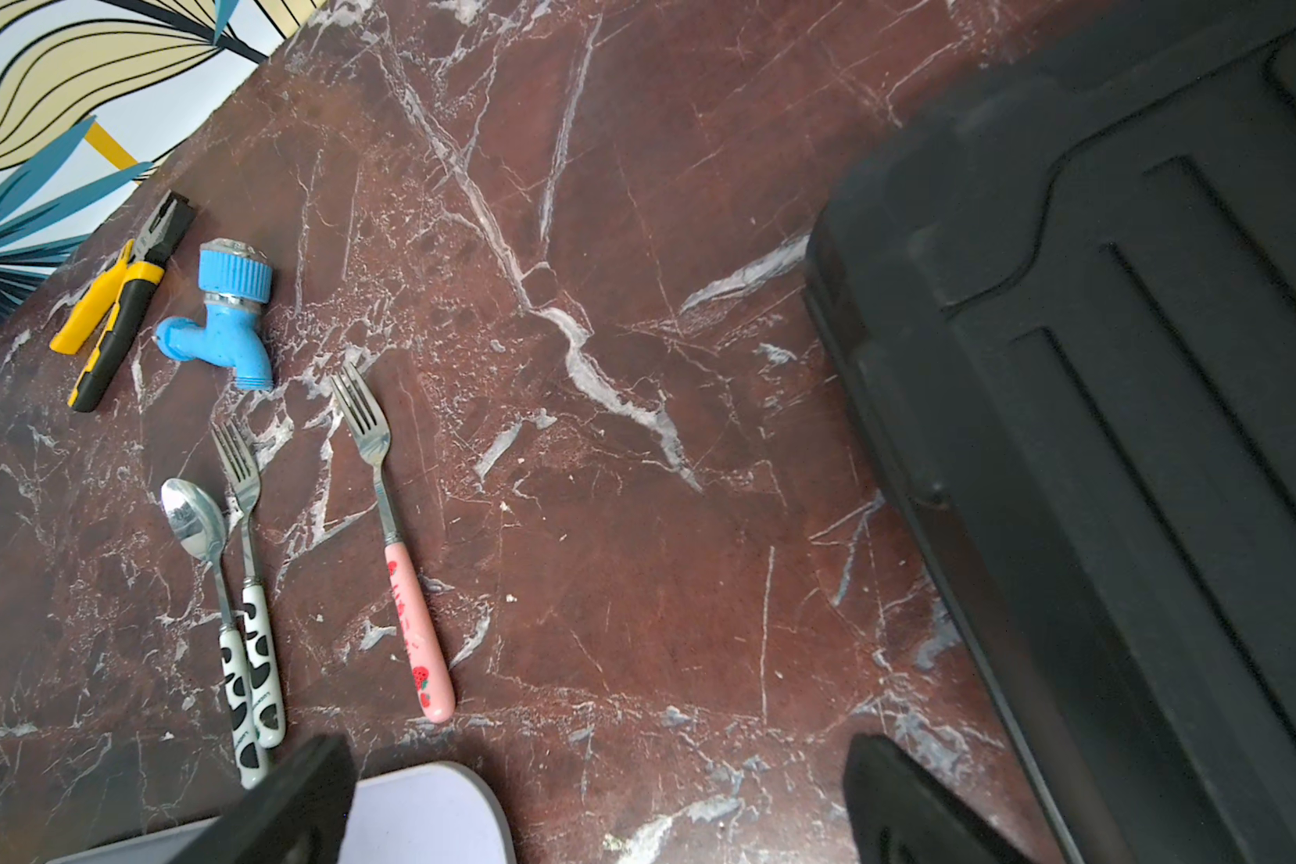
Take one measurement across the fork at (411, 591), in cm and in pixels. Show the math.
Physical size: about 19.1 cm
Opposite edges: (348, 363), (447, 718)
Apparent size = sqrt((447 - 348)^2 + (718 - 363)^2) = 369 px
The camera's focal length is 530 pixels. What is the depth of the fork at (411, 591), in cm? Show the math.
Depth = focal length * physical size / apparent size = 530 * 19.1 / 369 = 27.4 cm
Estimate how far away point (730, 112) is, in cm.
23.3
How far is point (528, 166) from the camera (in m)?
0.274
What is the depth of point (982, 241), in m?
0.118
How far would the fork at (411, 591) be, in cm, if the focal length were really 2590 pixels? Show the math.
Depth = focal length * physical size / apparent size = 2590 * 19.1 / 369 = 134.1 cm
